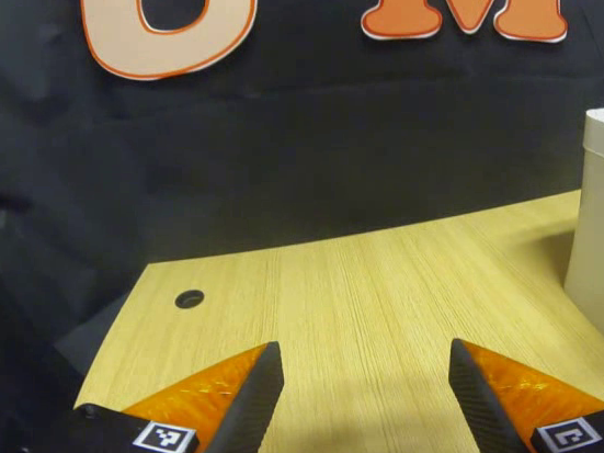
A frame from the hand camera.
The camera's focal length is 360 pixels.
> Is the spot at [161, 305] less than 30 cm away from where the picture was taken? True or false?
false
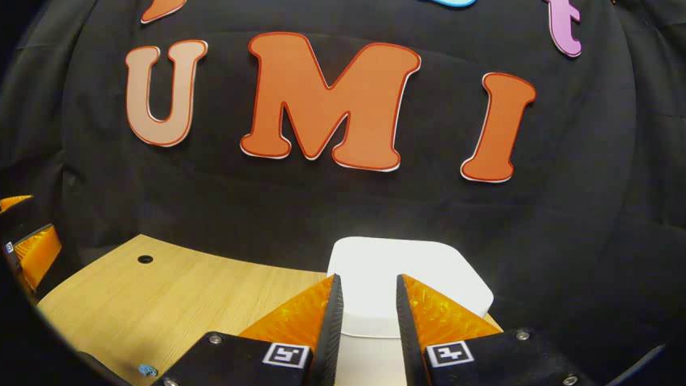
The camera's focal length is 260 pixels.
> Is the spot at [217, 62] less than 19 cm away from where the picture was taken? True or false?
false
